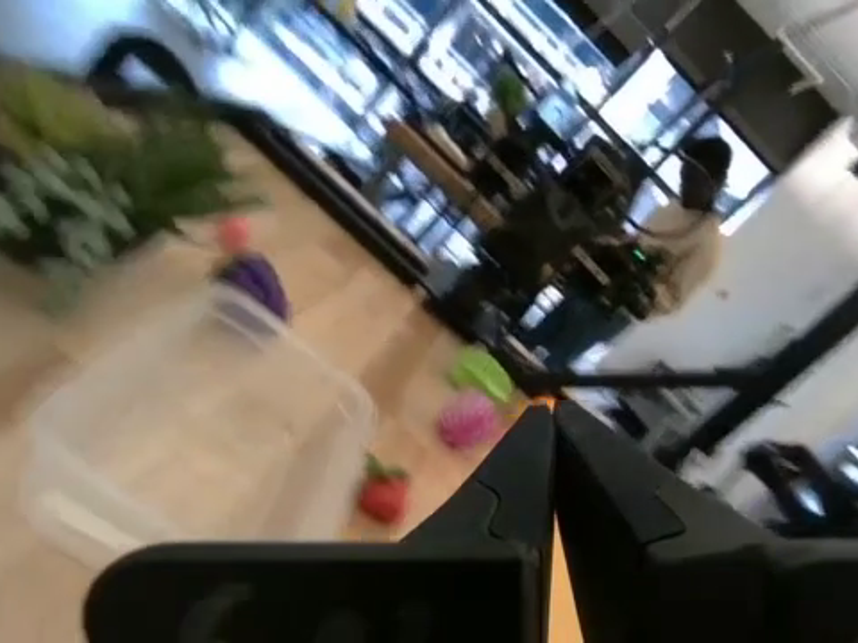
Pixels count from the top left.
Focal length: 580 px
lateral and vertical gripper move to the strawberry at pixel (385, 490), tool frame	8.0 centimetres to the left and 16.3 centimetres down
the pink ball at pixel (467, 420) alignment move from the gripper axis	3.6 centimetres to the left and 19.2 centimetres down
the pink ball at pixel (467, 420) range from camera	50.3 centimetres
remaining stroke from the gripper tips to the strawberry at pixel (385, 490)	20.7 centimetres
